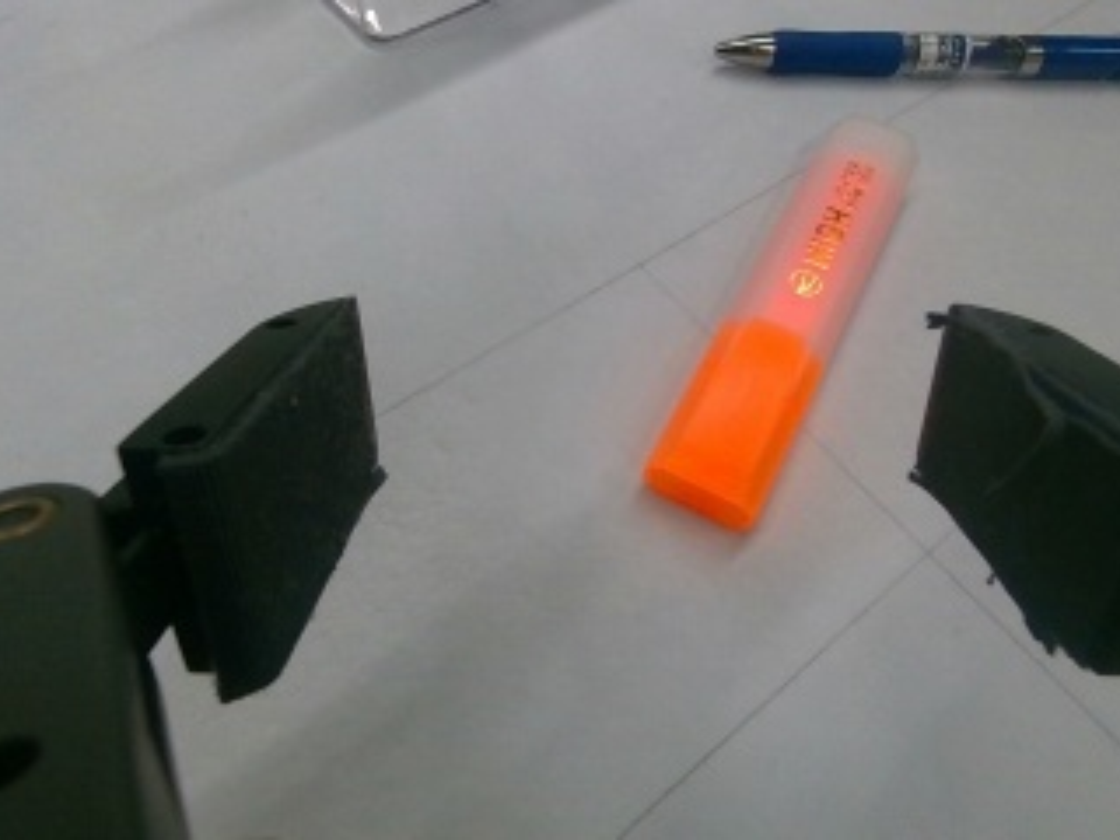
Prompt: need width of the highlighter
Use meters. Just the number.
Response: 0.023

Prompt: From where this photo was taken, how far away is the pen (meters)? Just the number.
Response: 0.224

